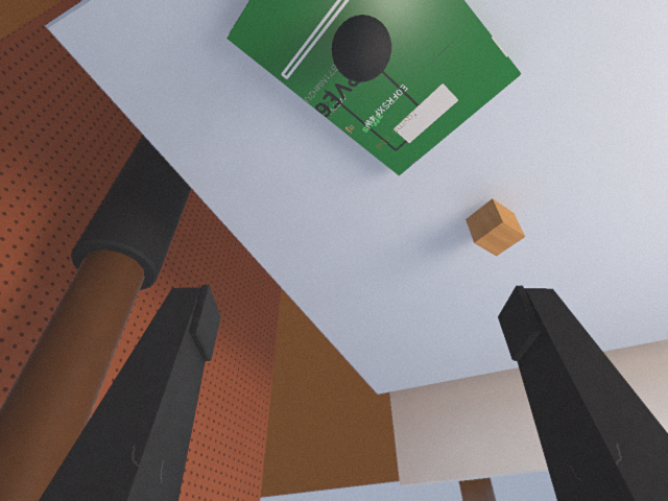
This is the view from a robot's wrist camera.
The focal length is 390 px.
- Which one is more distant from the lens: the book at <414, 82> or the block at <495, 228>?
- the block
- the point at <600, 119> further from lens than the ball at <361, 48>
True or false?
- true
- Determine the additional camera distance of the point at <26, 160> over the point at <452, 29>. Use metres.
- 0.228m
